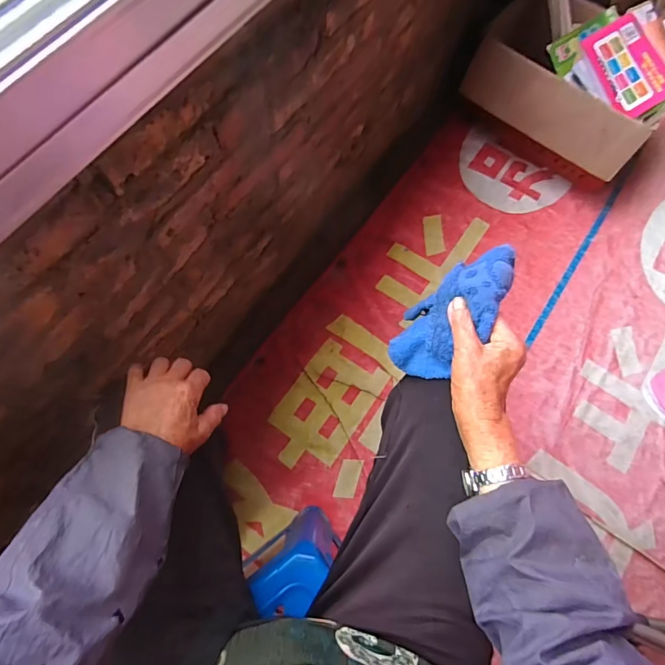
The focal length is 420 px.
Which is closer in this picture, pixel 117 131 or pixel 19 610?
pixel 19 610

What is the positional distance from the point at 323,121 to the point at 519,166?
2.263ft

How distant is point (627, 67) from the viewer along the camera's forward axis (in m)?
1.032

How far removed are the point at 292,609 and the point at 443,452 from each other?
1.018ft

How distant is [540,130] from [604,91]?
6.50 inches

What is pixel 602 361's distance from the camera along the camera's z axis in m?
0.976

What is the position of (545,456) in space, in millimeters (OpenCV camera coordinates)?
(455, 265, 908)

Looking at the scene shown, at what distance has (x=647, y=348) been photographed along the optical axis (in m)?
0.987

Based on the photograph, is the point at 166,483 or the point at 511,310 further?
the point at 511,310

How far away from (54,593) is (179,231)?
1.368 ft

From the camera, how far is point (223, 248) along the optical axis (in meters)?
0.689

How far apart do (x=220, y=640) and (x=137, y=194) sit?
0.449 meters

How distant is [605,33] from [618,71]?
9.6cm

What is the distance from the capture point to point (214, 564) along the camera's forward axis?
0.464 m

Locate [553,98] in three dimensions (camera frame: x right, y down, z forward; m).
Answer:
(0.511, -0.542, 1.005)

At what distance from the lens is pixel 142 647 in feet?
1.275

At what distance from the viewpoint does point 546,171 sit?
46.05 inches

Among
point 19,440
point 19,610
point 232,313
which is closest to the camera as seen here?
point 19,610

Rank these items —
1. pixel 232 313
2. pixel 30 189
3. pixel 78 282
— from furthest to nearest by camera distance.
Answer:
pixel 232 313 > pixel 78 282 > pixel 30 189

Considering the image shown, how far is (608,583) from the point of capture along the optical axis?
31.8 centimetres

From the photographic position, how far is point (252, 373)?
926 millimetres

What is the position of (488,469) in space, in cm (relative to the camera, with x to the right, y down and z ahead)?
(13.8, 12.3, 37.8)
